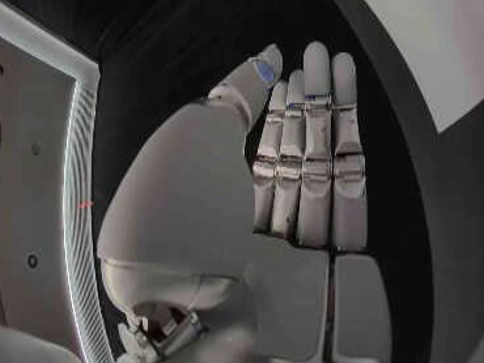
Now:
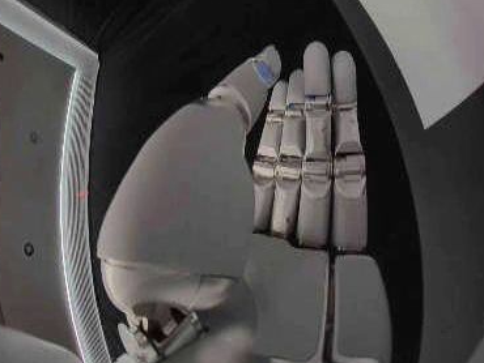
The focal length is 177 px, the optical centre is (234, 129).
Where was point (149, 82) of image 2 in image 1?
[150, 91]
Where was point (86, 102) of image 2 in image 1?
[88, 112]
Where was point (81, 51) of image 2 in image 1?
[82, 62]
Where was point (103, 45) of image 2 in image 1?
[104, 54]
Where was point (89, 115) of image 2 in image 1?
[91, 125]
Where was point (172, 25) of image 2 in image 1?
[171, 32]
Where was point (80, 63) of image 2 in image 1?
[81, 74]
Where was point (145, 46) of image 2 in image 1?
[145, 54]
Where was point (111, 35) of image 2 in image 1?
[112, 45]
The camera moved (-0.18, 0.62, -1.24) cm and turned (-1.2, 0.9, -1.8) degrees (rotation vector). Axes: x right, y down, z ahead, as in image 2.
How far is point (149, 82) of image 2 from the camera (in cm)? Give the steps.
Same point in image 1: (150, 91)
Lens distortion: too large to triangulate
Estimated depth ~ 114.9 cm
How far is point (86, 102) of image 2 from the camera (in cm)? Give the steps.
Same point in image 1: (88, 112)
Lens distortion: too large to triangulate
Estimated depth ~ 143.2 cm
